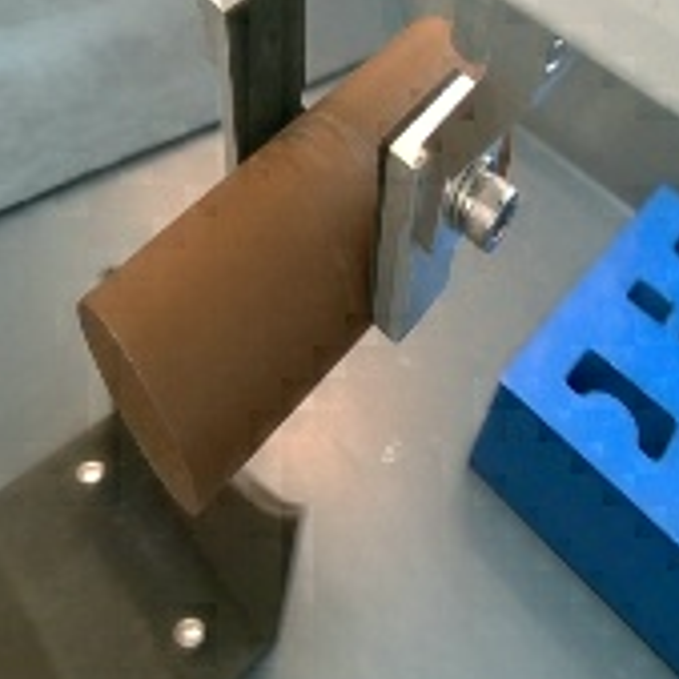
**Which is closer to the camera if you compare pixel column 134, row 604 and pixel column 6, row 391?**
pixel column 134, row 604

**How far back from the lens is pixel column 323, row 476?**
12.7 in

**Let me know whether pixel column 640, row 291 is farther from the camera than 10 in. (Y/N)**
Y

